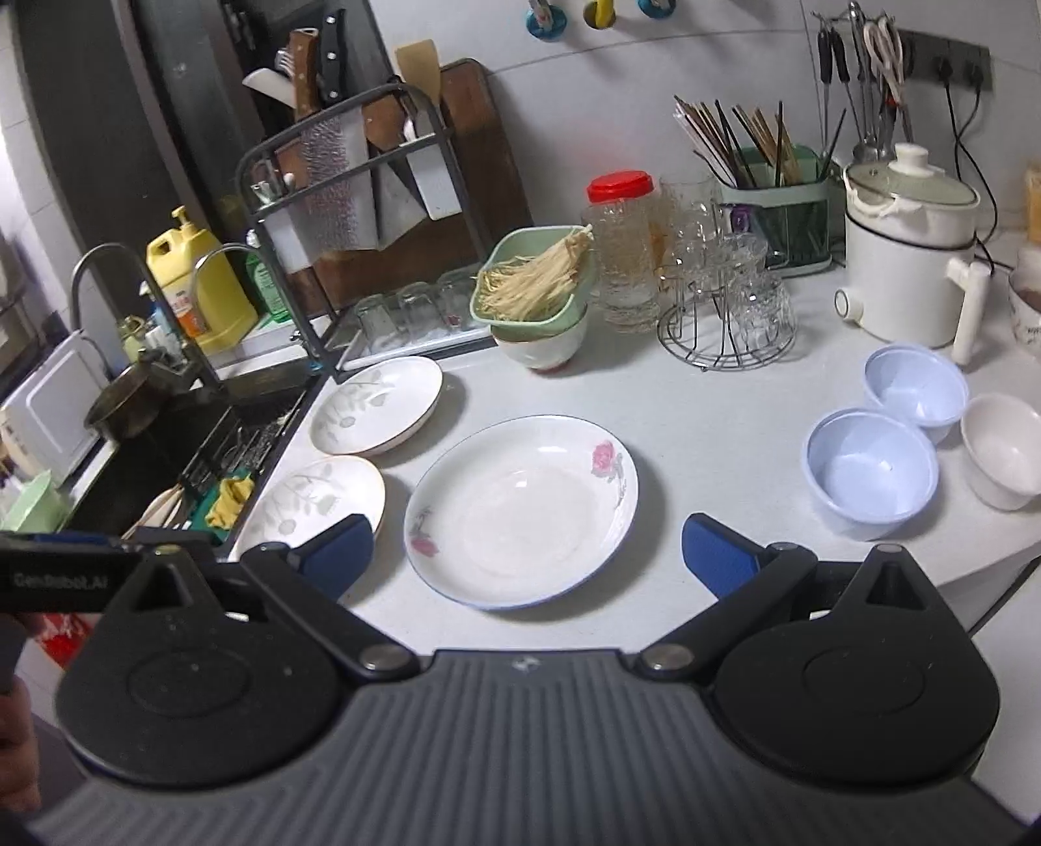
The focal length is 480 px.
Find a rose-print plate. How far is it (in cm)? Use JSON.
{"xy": [520, 508], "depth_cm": 41.3}
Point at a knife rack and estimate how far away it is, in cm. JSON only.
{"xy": [351, 168], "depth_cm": 50.8}
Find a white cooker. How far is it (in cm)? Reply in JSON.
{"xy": [904, 259], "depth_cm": 36.6}
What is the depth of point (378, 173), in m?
0.529
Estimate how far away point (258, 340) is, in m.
0.900
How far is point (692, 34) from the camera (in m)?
0.496
